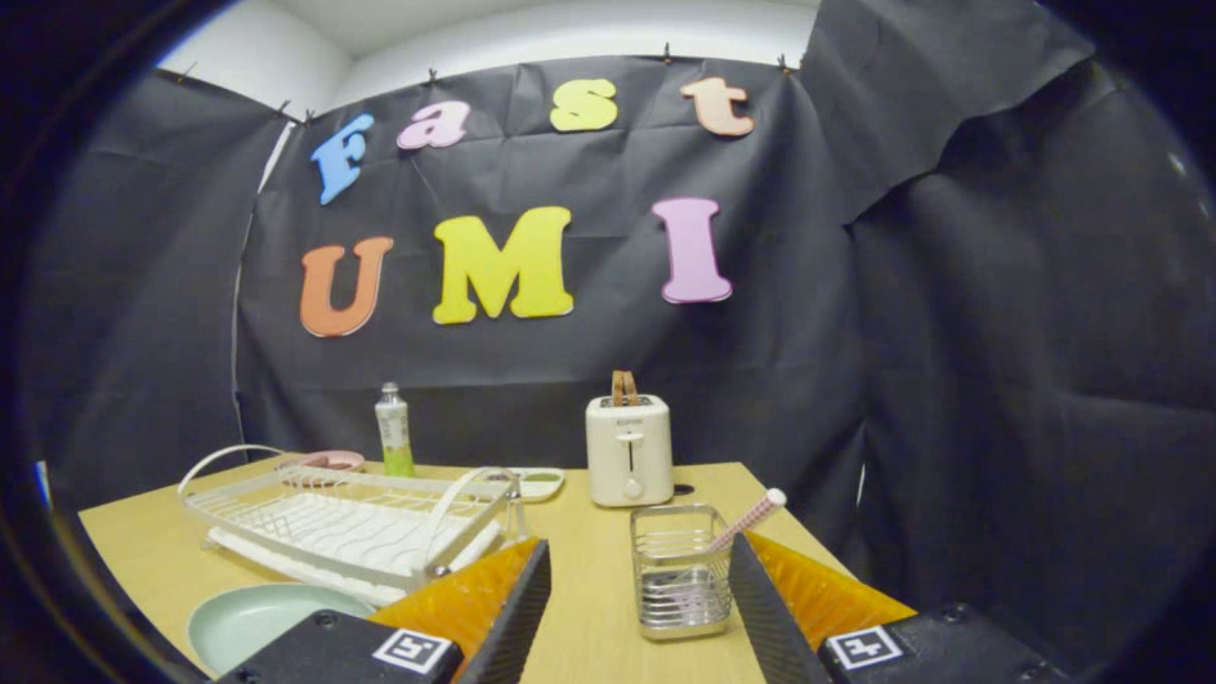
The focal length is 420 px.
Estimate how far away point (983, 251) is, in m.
0.441
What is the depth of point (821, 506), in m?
0.901
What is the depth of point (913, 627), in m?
0.061
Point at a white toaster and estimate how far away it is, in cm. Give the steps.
Position in the image: (627, 430)
Edge pixels: (588, 453), (670, 448)
Size in the image = sqrt((670 - 588)^2 + (453 - 448)^2) = 82 px
Actual size: about 11.0 cm
Depth = focal length * actual size / size in the image = 420 * 11.0 / 82 = 56.3 cm
